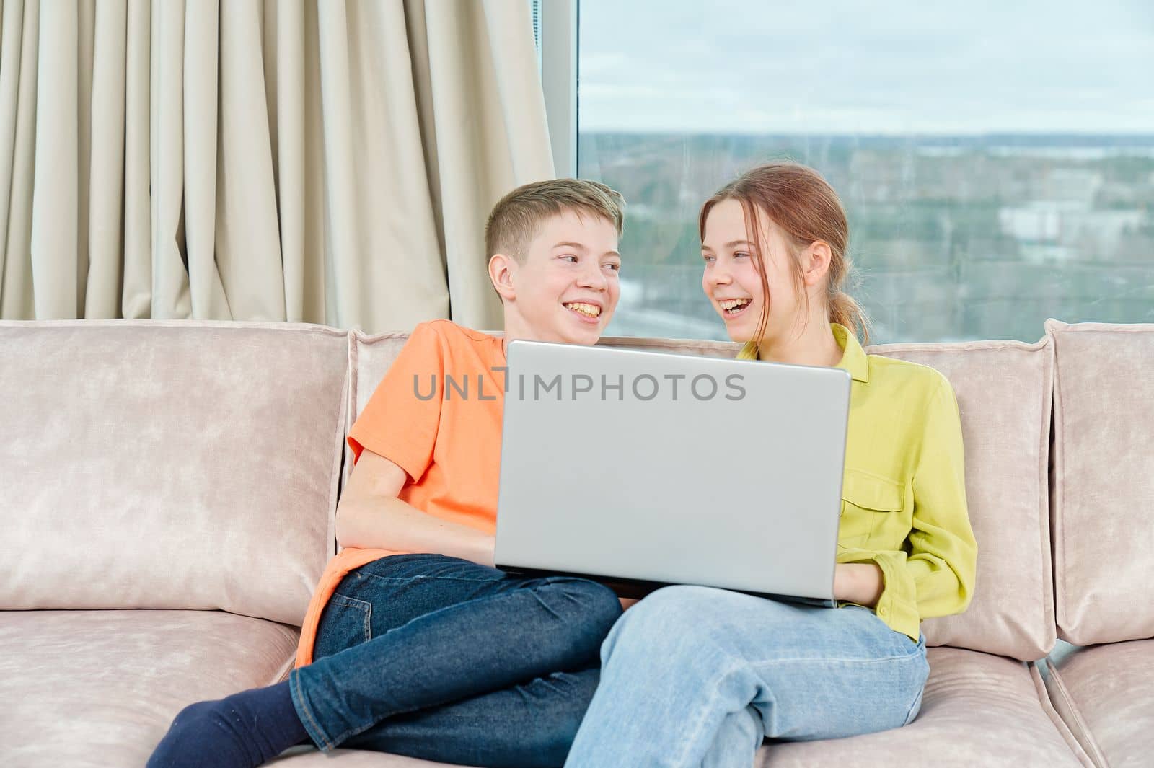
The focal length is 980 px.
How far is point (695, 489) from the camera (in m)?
1.019
